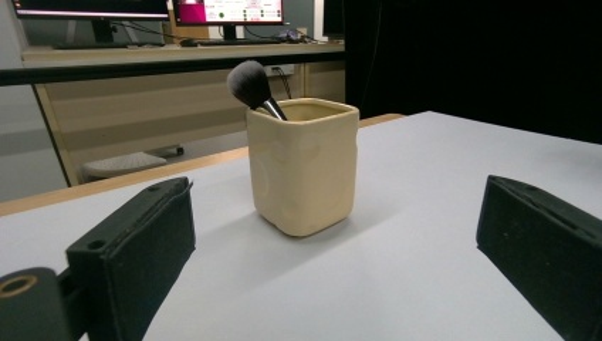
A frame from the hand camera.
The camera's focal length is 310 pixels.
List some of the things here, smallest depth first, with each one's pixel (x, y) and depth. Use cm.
- beige ceramic cup: [303, 168], 24.6 cm
- black makeup brush: [249, 81], 25.9 cm
- black keyboard: [71, 46], 124.7 cm
- black computer mouse: [186, 41], 144.8 cm
- black keyboard: [240, 41], 165.3 cm

